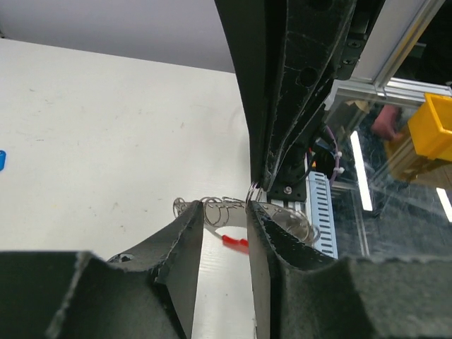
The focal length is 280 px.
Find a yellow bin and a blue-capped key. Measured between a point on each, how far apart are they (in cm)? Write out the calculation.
Yellow bin: pixel (431, 125), depth: about 55.0 cm
Blue-capped key: pixel (2, 152), depth: about 47.7 cm
Offset across the image: about 80.4 cm
Depth offset = 55.0 - 47.7 = 7.3 cm
Total distance = sqrt(offset across the image^2 + depth offset^2) = sqrt(80.4^2 + 7.3^2) = 80.7 cm
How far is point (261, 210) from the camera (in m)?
0.12
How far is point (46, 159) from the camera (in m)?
0.48
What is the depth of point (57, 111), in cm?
55.1
